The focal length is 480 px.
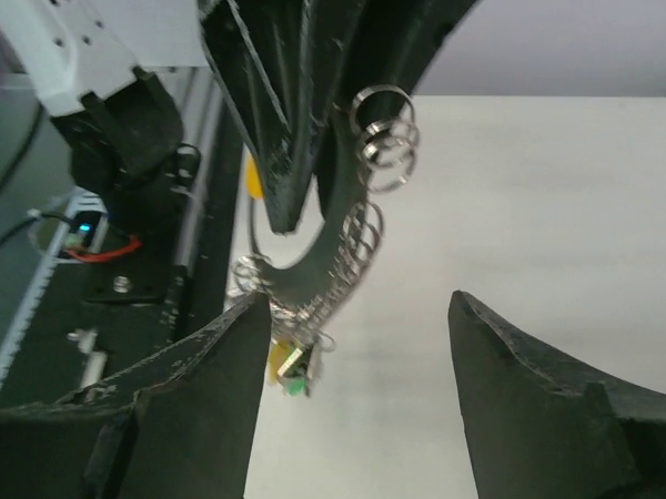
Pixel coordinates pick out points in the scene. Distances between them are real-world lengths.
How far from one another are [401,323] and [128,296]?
0.779 feet

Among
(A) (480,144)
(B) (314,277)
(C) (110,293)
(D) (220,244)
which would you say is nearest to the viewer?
(B) (314,277)

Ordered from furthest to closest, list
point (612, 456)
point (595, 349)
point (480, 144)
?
point (480, 144) → point (595, 349) → point (612, 456)

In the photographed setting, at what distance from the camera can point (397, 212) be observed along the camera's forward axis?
1.658 feet

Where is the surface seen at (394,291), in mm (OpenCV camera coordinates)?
(57, 38, 437)

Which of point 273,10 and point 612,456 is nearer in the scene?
point 612,456

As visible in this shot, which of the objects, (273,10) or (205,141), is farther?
(205,141)

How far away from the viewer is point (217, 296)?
444mm

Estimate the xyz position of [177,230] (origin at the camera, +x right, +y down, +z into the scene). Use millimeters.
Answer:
(-151, -19, 474)

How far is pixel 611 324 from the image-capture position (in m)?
0.410

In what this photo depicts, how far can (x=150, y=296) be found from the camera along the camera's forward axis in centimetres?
42.4

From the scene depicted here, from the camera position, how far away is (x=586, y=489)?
0.196 feet

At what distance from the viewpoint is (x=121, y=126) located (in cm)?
37.2

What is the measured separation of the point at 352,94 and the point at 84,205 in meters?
0.429

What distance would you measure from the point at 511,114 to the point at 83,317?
0.553 metres

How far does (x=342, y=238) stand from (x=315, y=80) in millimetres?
58

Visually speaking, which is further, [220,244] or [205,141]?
[205,141]

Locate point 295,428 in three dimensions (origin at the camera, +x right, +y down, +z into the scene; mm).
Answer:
(-27, 132, 354)

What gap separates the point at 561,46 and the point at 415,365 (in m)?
0.555

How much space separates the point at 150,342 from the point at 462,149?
1.340ft

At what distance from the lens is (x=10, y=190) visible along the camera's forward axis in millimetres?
521

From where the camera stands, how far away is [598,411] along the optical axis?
6.0cm

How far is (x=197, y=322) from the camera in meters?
0.429
